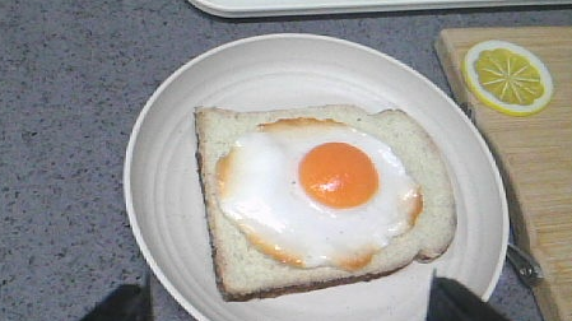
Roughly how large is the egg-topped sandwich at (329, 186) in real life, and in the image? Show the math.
Actual size: about 13.4 cm
Edges: (205, 207), (446, 168)
Size in the image = sqrt((446 - 205)^2 + (207 - 168)^2) = 244 px
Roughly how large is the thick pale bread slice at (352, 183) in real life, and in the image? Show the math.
Actual size: about 13.4 cm
Edges: (205, 206), (446, 169)
Size in the image = sqrt((446 - 205)^2 + (206 - 169)^2) = 244 px
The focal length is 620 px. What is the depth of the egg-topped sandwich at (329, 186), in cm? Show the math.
Depth = focal length * actual size / size in the image = 620 * 13.4 / 244 = 34.0 cm
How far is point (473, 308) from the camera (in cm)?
9.9
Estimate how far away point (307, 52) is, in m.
0.37
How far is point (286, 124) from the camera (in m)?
0.34
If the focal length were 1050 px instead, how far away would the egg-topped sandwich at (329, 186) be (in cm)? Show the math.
Depth = focal length * actual size / size in the image = 1050 * 13.4 / 244 = 57.7 cm
